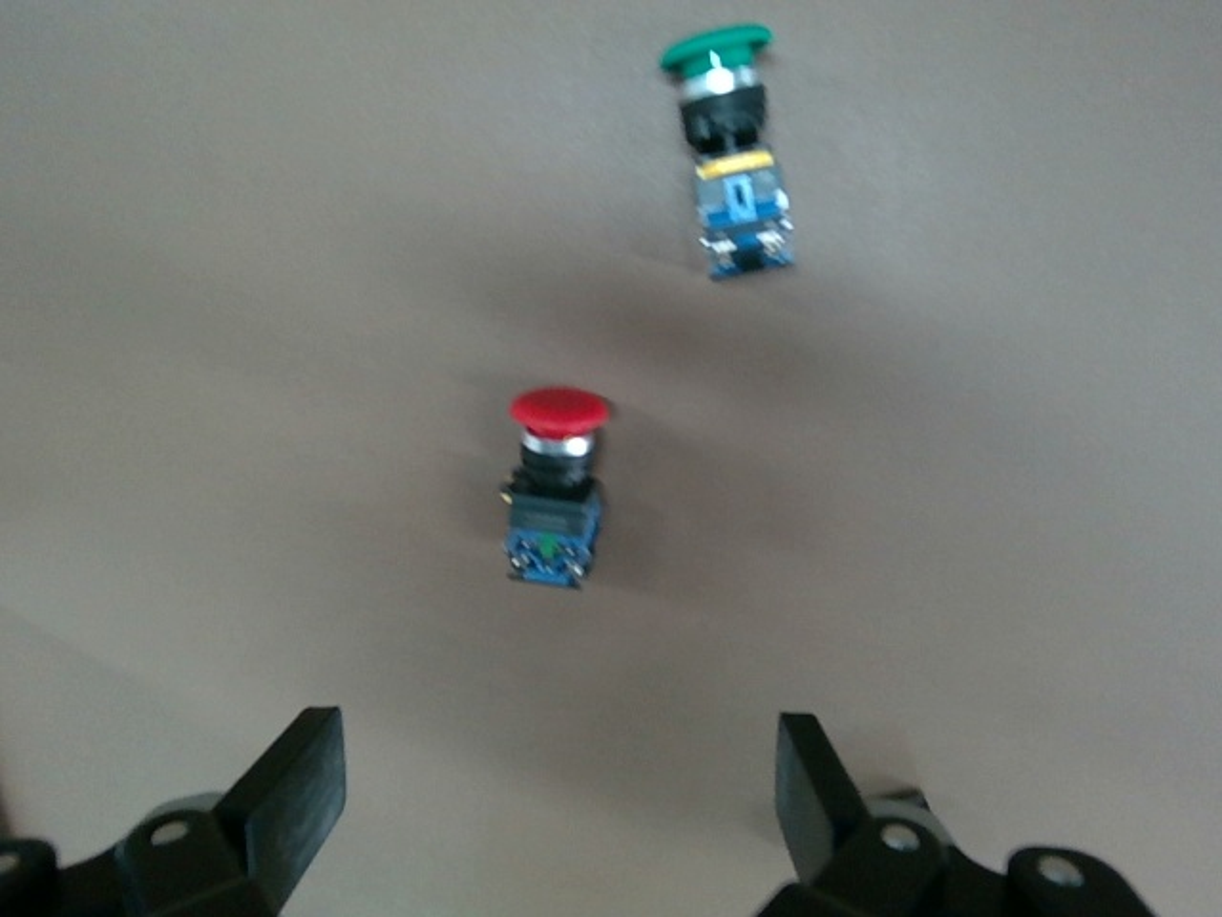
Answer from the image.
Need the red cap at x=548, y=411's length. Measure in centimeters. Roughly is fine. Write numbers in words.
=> four centimetres
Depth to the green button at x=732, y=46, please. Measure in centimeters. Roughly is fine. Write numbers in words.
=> twenty-four centimetres
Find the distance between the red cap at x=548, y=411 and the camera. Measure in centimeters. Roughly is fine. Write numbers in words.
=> twenty-nine centimetres
